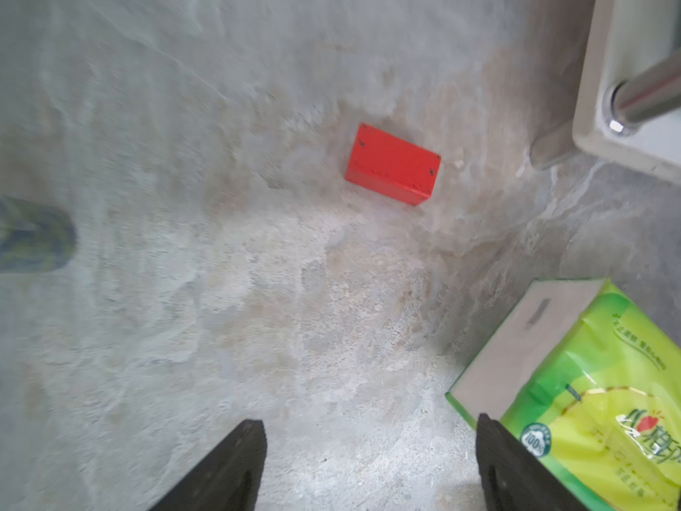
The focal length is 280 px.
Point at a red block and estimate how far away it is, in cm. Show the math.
Position in the image: (393, 163)
Opposite edges: (351, 150), (435, 182)
Size in the image = √((435 − 351)² + (182 − 150)²) = 90 px
Physical size ≈ 5.7 cm
Distance = focal length × physical size / size in the image = 280 × 5.7 / 90 = 17.7 cm
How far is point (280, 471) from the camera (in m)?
0.200
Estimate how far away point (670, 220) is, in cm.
25.0
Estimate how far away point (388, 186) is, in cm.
18.7
